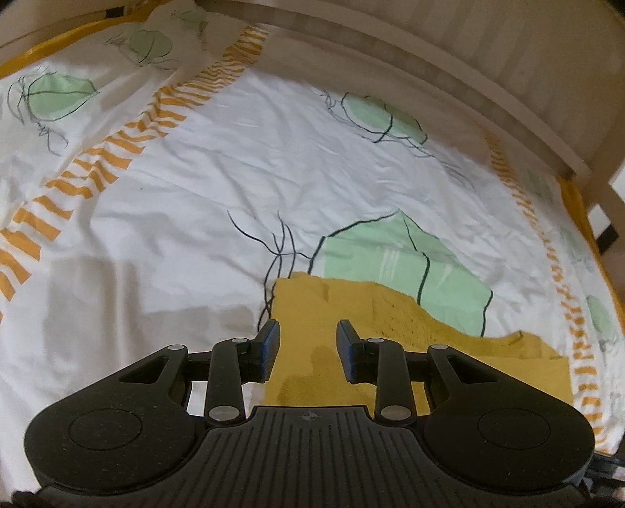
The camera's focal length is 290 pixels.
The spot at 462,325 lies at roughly 30.1 centimeters from the camera.
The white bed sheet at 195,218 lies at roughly 28.0 centimeters from the camera.
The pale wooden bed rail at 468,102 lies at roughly 80.8 centimeters from the camera.
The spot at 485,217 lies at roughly 47.2 centimeters from the camera.
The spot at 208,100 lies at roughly 43.6 centimeters from the camera.
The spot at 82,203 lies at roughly 23.4 centimeters from the camera.
